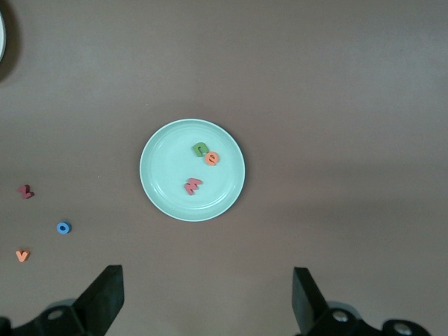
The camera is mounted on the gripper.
From the fingertips, how far forward (along the gripper axis) is the blue plate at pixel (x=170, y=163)?
405mm along the approach axis.
In the camera on the hand, the blue plate is how much up or down from the gripper center line?
A correction of 23mm up.
Is the blue plate located on the left relative to the gripper in this image? Reply YES or NO.
YES
